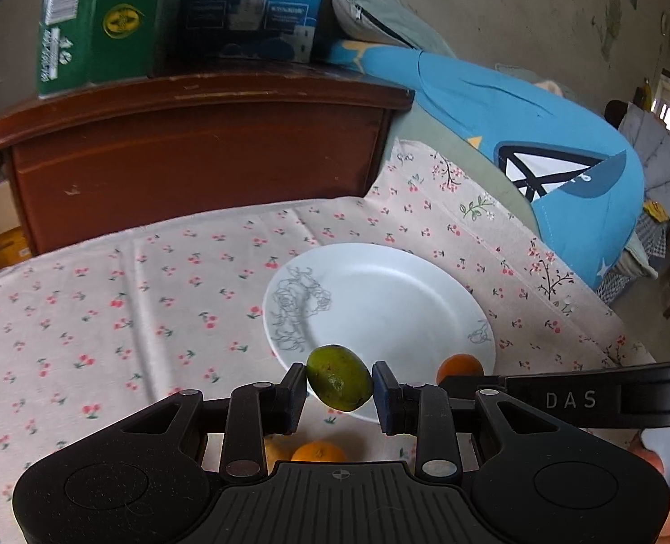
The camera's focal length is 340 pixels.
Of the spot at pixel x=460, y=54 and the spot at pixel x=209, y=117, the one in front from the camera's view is the spot at pixel x=209, y=117.
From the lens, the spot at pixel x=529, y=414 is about 7.6 centimeters away.
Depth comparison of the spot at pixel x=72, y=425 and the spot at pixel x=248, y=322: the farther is the spot at pixel x=248, y=322.
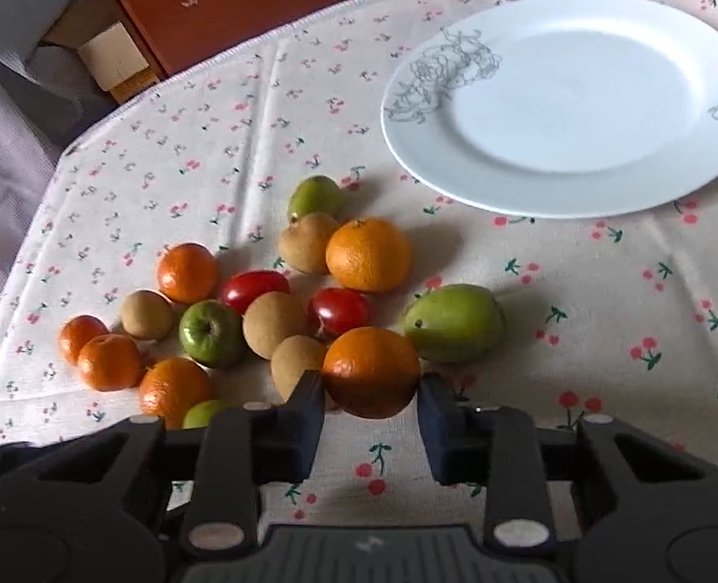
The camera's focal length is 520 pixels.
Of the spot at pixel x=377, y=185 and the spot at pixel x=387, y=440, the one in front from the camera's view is the spot at pixel x=387, y=440.
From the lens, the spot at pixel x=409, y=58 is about 29.4 centimeters away.
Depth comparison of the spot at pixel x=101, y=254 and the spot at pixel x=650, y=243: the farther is the spot at pixel x=101, y=254.
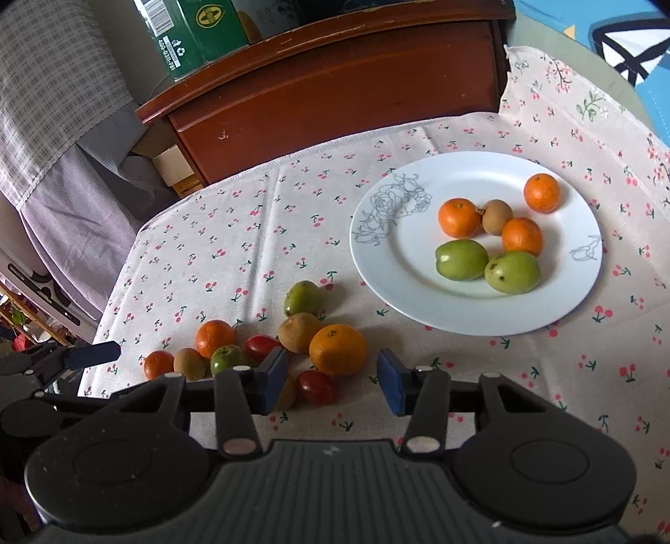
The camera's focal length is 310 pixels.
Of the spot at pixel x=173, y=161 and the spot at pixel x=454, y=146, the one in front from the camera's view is the spot at pixel x=454, y=146.
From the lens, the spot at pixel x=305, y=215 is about 30.5 centimeters away.
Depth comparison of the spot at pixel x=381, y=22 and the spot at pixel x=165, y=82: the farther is the spot at pixel x=165, y=82.
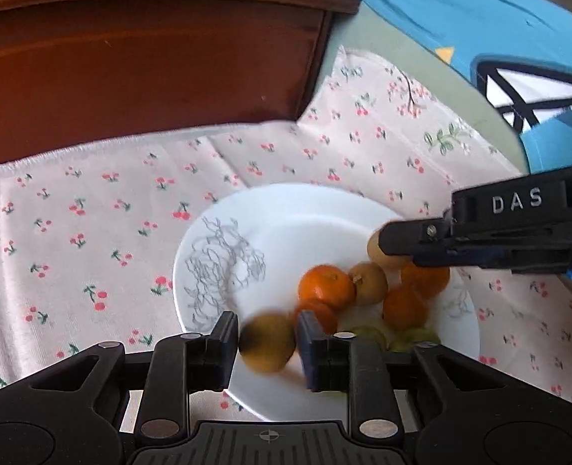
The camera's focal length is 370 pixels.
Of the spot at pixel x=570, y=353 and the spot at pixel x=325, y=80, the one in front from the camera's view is the spot at pixel x=570, y=353.
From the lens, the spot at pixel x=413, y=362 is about 9.2 centimeters away.
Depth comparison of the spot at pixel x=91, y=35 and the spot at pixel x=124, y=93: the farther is the spot at pixel x=124, y=93.
